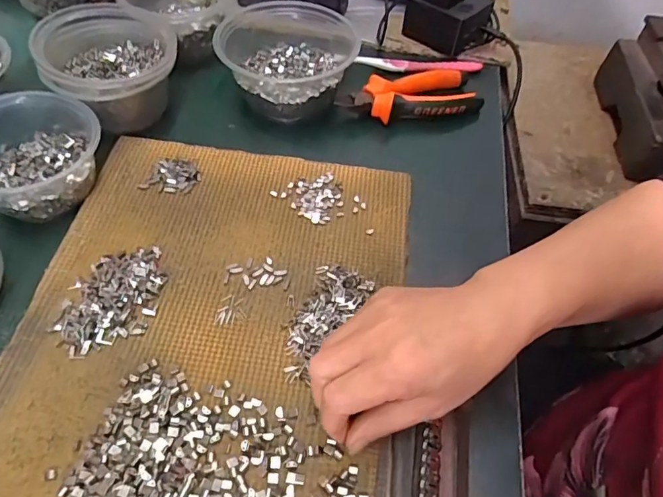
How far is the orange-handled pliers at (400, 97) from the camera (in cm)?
50.2
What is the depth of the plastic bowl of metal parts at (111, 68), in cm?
45.6
